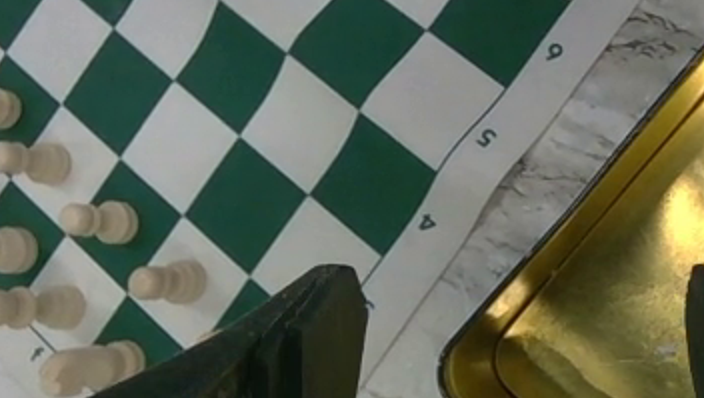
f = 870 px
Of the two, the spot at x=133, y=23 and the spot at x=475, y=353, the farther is the spot at x=133, y=23.
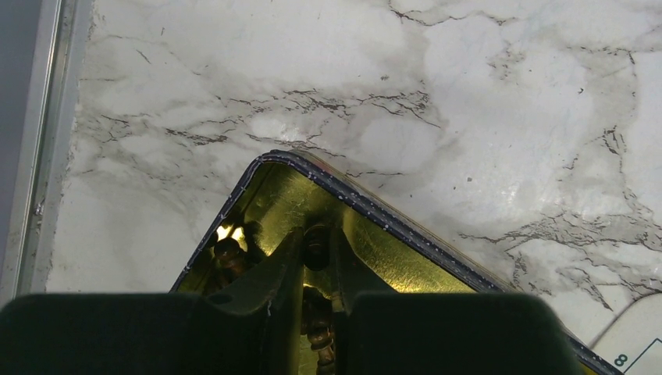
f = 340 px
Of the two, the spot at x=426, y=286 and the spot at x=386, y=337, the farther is the spot at x=426, y=286.
